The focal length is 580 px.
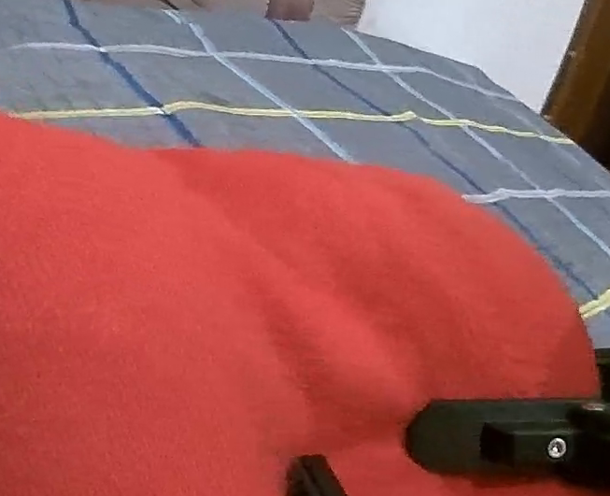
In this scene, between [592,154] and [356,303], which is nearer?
[356,303]

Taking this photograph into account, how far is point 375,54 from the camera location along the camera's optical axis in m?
0.591

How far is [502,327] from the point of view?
0.510ft

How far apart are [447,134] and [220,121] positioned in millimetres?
209

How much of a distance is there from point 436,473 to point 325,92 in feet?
1.140

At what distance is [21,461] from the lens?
0.227ft

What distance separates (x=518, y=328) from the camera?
0.155m

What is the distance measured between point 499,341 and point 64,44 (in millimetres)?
333

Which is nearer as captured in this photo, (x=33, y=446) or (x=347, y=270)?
(x=33, y=446)

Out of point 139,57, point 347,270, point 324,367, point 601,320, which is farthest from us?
point 139,57

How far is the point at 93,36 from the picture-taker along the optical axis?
15.09 inches

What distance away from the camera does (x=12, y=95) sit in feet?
0.855

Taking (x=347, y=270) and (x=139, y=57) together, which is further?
(x=139, y=57)

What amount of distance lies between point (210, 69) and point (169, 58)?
0.100ft

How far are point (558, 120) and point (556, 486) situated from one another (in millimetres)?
1042

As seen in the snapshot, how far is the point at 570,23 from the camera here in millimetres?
893

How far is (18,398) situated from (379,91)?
0.459 m

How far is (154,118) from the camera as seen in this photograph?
294 millimetres

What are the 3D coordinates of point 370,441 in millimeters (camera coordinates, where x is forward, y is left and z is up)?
(135, -18, -46)

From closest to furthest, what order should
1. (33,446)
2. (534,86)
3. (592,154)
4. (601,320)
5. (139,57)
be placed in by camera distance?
1. (33,446)
2. (601,320)
3. (139,57)
4. (534,86)
5. (592,154)

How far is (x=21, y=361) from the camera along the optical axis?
0.076 m

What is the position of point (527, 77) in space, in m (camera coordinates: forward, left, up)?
(0.901, -0.393, 0.287)

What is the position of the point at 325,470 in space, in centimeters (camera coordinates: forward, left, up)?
(10.5, -0.5, -4.2)
